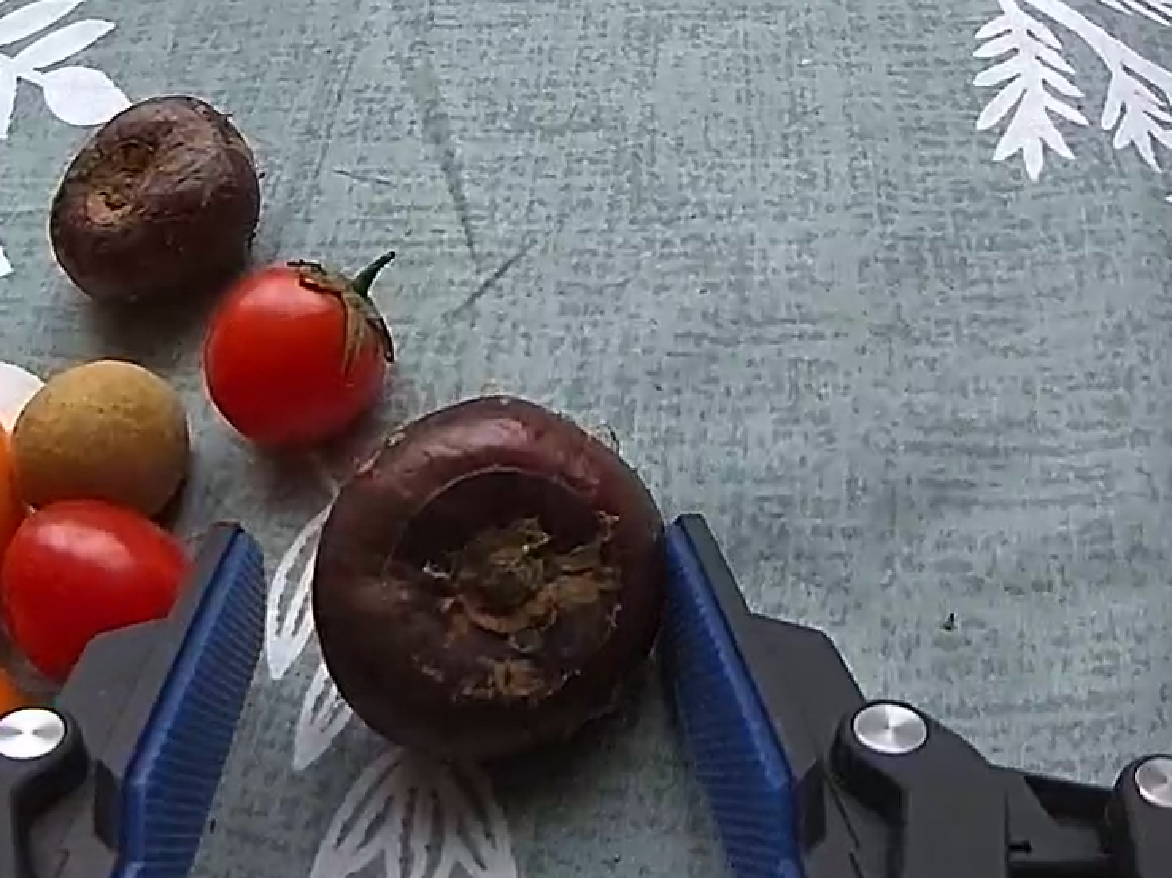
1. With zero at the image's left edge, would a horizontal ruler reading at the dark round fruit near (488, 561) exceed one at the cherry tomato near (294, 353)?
Yes
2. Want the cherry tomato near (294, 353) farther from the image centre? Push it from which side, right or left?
Right
